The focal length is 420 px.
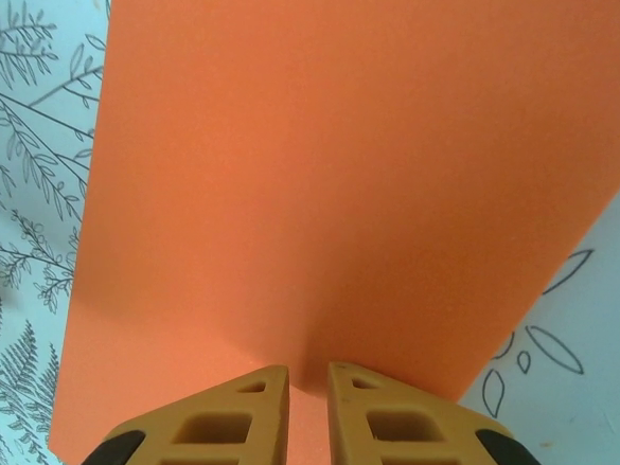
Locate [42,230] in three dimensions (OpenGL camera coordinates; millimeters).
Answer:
(-81, 1, -125)

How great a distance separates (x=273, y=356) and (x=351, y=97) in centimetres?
5.9

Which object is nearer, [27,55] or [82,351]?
[27,55]

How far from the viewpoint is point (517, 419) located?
7.8cm

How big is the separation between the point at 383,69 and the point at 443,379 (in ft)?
0.18

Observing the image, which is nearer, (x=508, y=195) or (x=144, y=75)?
(x=508, y=195)

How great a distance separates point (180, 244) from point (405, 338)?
0.178ft

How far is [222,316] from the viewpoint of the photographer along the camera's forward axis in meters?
0.10

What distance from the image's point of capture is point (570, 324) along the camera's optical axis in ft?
0.22

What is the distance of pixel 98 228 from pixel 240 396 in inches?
2.41

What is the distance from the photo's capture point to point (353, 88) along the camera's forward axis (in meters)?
0.07

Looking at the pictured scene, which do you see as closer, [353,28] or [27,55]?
[353,28]

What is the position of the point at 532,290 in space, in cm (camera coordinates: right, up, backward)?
(3.6, -0.9, -6.7)

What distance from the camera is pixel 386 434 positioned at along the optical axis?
7.4cm

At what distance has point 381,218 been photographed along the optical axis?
0.07 metres

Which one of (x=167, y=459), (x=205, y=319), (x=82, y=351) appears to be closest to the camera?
(x=167, y=459)

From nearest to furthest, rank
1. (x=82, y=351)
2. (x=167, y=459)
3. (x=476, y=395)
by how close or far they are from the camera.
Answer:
(x=167, y=459) < (x=476, y=395) < (x=82, y=351)

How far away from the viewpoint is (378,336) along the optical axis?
8.1cm

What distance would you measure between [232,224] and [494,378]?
0.195 feet

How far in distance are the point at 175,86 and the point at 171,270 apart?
0.140 ft

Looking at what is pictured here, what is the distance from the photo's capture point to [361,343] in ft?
0.27

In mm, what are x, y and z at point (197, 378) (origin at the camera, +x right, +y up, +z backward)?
(-29, -38, -108)

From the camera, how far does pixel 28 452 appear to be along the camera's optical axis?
18.6 centimetres
